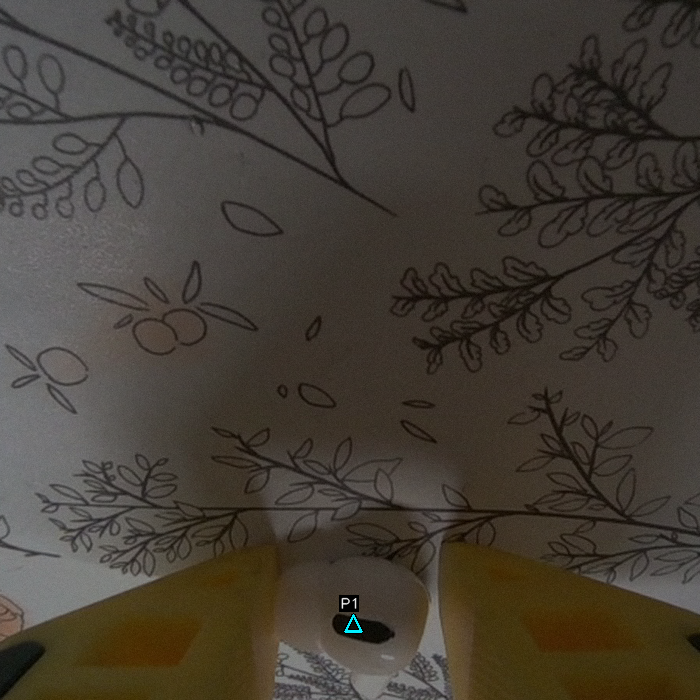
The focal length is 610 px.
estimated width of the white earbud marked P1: 2.2 cm.
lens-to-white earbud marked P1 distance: 8.4 cm.
